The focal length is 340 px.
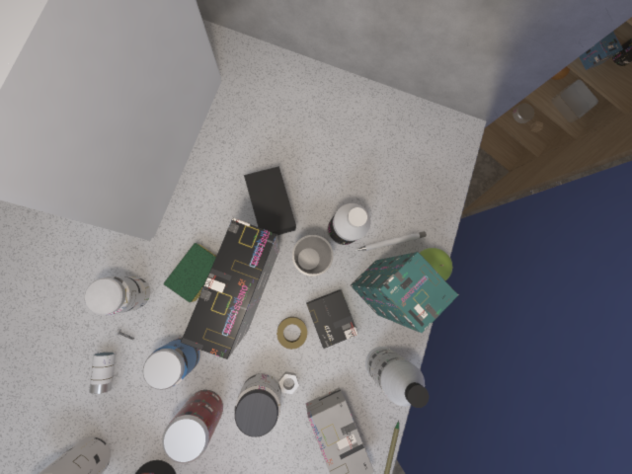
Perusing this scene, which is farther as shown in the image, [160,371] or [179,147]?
[179,147]

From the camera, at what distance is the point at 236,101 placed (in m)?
0.680

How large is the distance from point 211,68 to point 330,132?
9.84 inches

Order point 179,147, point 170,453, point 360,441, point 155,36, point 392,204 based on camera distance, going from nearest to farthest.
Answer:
point 155,36 → point 170,453 → point 360,441 → point 179,147 → point 392,204

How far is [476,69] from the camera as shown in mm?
593

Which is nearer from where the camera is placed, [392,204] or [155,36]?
[155,36]

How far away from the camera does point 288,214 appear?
60.1cm

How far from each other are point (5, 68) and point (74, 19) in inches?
3.14

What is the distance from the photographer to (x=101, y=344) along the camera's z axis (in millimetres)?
604

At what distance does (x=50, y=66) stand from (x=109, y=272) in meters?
0.413

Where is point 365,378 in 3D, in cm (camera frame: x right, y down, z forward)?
(9.4, 26.7, 63.6)

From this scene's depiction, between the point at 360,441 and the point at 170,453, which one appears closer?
the point at 170,453

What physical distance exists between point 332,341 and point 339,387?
94 mm

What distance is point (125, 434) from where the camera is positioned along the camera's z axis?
59.0cm

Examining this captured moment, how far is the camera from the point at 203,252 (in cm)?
60.3

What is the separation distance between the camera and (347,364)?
2.088ft

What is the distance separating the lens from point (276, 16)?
62.2 centimetres

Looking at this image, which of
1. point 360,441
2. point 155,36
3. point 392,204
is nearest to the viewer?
point 155,36

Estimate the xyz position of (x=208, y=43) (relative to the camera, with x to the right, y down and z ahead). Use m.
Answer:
(-0.182, -0.327, 0.572)

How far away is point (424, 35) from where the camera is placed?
1.829ft

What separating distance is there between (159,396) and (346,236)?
0.437 meters

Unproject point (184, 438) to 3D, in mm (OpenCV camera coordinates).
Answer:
(-190, 290, 485)

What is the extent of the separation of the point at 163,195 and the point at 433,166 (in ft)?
1.740
